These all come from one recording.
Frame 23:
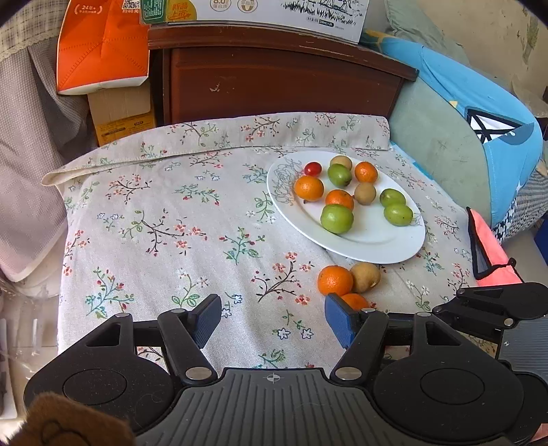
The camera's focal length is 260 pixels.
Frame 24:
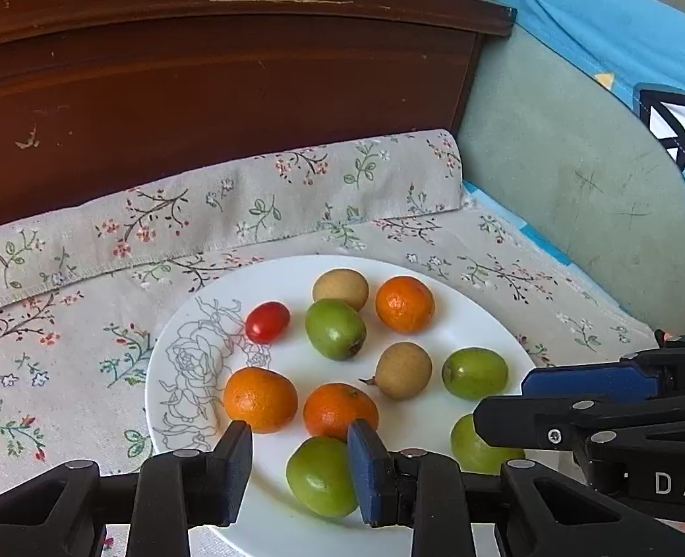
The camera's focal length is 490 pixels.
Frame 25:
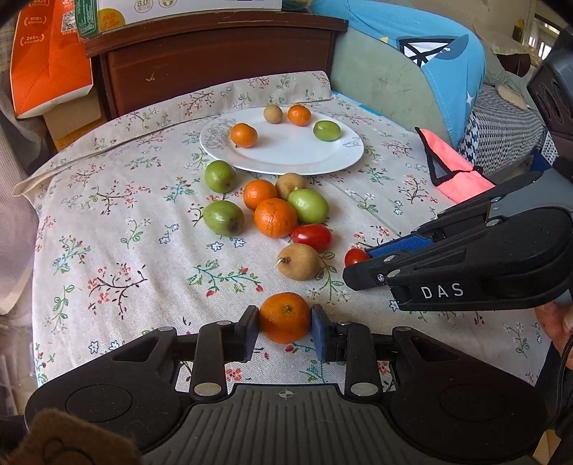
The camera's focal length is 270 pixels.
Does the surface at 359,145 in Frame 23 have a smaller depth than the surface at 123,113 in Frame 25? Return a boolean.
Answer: false
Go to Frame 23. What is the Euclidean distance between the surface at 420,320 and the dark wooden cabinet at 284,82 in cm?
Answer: 37.4
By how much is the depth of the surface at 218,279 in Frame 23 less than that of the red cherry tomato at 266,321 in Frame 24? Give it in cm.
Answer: 3.6
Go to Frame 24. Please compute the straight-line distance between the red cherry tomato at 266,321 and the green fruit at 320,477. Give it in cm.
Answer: 9.4
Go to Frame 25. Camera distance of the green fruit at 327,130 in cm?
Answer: 31.1
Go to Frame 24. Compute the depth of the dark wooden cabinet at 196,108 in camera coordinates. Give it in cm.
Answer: 29.7
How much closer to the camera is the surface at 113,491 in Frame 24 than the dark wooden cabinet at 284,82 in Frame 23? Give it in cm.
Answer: 25.9
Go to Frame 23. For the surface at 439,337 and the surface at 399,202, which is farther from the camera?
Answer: surface at 399,202
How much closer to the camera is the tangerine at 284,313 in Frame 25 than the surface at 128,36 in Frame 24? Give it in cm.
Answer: 10.3
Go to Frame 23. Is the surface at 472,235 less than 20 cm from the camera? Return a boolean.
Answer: false
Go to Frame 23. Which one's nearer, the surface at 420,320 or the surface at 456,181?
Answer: surface at 420,320
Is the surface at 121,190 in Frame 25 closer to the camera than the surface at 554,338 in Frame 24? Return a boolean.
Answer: true
